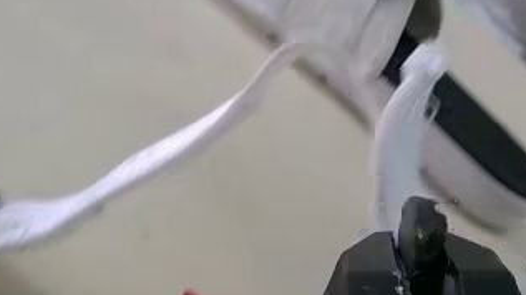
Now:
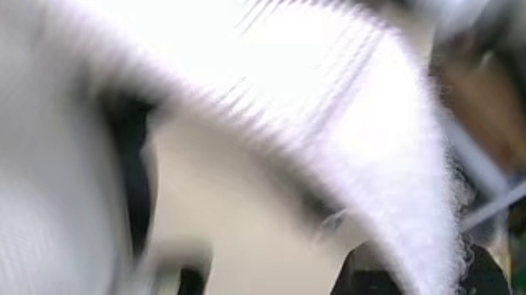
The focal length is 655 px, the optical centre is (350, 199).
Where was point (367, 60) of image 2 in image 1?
moved
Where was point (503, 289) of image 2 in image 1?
on the gripper
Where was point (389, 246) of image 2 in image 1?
moved
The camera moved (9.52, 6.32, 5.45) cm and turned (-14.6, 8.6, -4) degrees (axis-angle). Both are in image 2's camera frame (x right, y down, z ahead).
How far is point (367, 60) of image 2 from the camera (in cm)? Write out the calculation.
Match in image 1: it moved, so can't triangulate
Depth by eye ≈ 7.0 cm
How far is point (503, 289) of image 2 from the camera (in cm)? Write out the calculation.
Match in image 1: it moves with the camera, so can't triangulate
Depth by eye ≈ 7.1 cm
